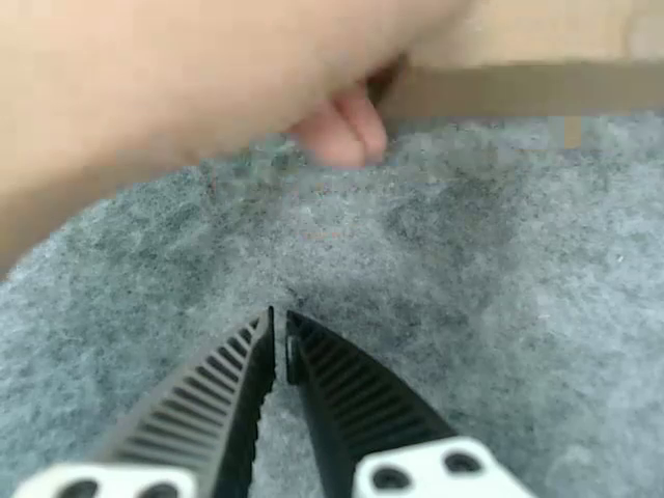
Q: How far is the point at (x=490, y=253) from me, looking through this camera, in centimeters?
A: about 15 centimeters
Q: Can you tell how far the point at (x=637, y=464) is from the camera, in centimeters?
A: about 14 centimeters
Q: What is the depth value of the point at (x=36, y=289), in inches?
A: about 6 inches
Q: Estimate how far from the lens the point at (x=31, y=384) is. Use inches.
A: about 6 inches
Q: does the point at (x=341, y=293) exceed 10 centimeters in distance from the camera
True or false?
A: true
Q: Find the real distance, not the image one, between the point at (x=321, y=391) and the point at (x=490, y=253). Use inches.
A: about 3 inches
